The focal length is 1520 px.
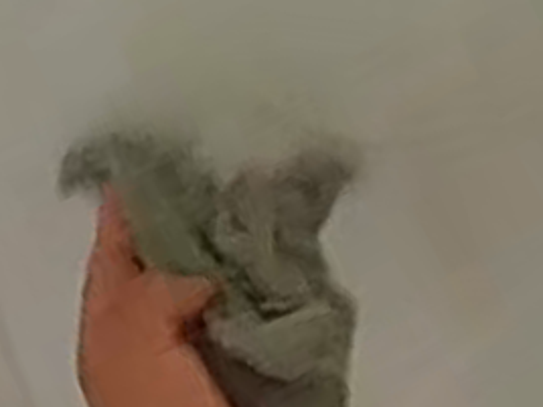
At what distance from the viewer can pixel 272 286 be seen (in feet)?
1.780

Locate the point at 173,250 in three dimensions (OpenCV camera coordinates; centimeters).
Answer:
(-3.6, 1.7, 56.0)

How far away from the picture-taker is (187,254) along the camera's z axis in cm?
55.9

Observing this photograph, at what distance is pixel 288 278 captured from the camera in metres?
0.551

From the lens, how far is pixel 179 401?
0.502 m

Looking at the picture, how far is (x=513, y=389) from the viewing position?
963 millimetres

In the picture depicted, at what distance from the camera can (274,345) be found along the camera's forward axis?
511mm

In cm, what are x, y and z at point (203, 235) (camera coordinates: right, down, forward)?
(-2.5, 1.2, 55.6)

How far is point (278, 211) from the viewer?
0.558 metres

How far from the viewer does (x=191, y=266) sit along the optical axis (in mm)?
557

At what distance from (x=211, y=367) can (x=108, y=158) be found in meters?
0.112

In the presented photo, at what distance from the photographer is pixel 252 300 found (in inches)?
21.21

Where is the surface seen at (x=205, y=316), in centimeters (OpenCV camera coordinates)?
(-2.3, 4.0, 53.9)
